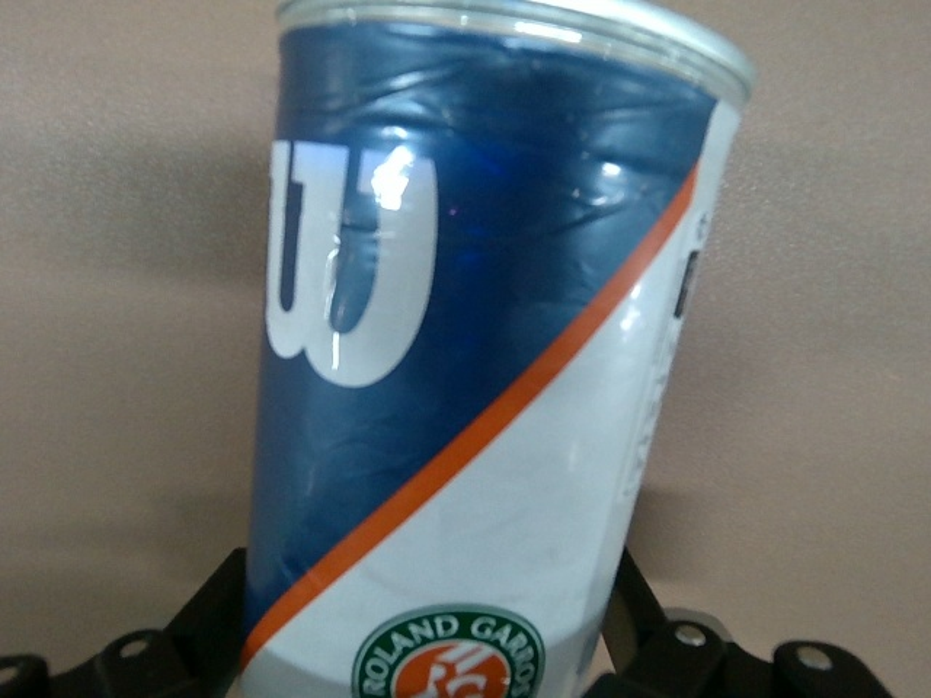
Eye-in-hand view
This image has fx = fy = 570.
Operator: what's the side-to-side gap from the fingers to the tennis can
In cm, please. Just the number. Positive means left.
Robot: -1.2
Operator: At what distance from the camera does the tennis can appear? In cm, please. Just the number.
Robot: 8.3
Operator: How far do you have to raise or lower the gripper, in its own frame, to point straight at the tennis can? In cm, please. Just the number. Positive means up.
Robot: +6.7
